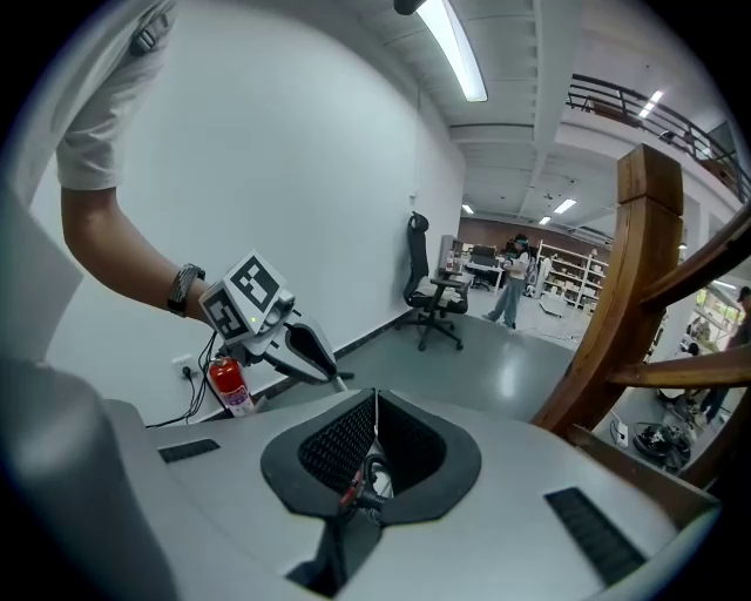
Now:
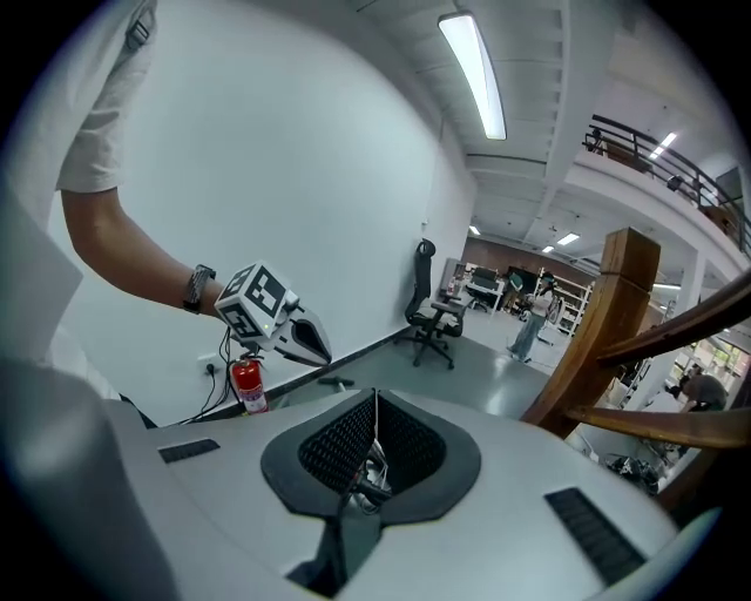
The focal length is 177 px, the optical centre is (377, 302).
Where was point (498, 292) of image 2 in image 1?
[499, 269]
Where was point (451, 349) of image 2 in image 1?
[457, 329]
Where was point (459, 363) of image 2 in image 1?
[467, 343]
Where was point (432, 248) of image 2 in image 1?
[424, 222]
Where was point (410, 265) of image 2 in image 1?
[403, 243]
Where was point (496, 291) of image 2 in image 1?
[497, 268]
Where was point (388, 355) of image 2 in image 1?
[391, 341]
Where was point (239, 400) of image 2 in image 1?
[224, 405]
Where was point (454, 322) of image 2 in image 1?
[458, 297]
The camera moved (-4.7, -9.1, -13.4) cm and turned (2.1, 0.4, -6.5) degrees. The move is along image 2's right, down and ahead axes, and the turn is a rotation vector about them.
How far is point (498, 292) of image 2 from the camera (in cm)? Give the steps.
In image 1: (499, 269)
Lens distortion: too large to triangulate
Estimated depth ≈ 440.1 cm
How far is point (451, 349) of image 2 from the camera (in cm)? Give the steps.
In image 1: (457, 329)
Lens distortion: small
With the camera's turn undone = (457, 329) rotated by (-2.1, -0.4, 6.5) degrees = (452, 344)
Disparity in y = 344 − 349 = -5 px, too small to triangulate
Estimated depth ≈ 206.0 cm
